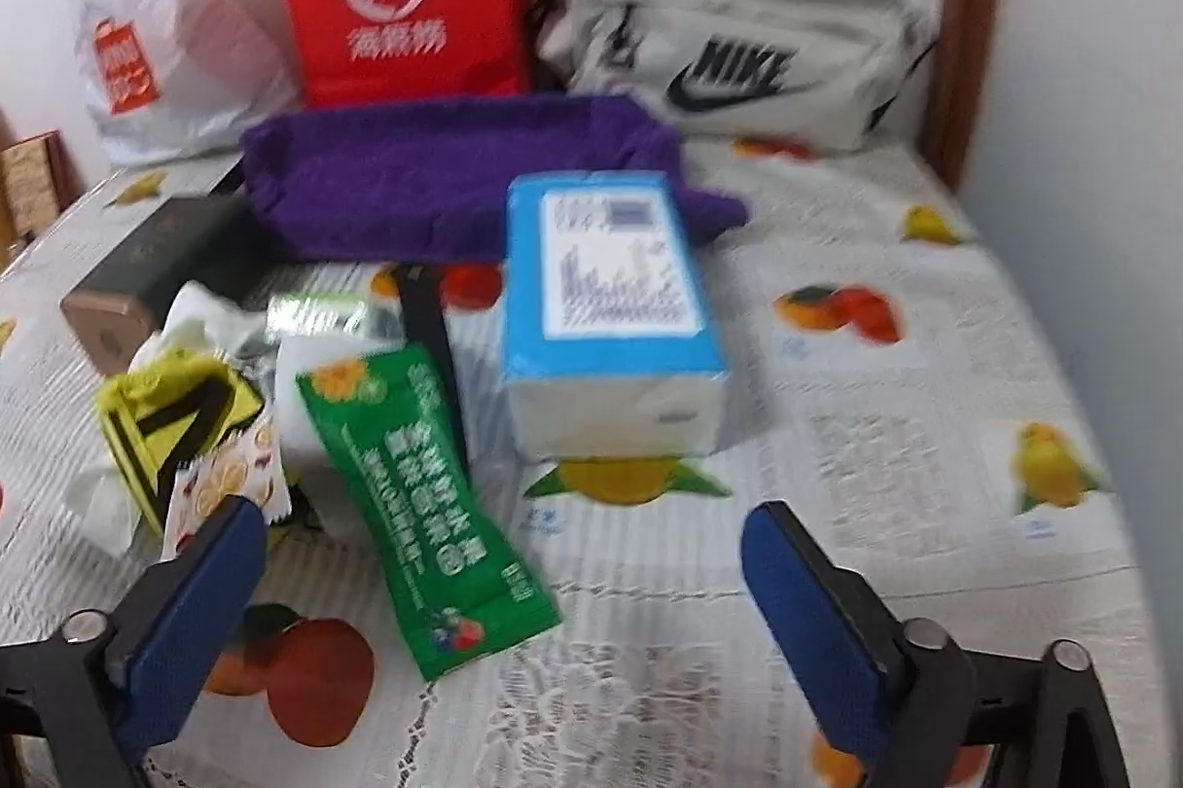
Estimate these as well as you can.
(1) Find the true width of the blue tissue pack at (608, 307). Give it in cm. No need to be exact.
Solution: Probably around 9 cm.
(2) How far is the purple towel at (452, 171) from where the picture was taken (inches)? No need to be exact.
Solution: It's roughly 18 in from the lens.
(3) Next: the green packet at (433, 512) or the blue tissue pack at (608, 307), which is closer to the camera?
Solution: The green packet is nearer the lens.
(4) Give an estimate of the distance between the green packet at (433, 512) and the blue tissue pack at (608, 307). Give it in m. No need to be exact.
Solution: It's about 0.11 m.
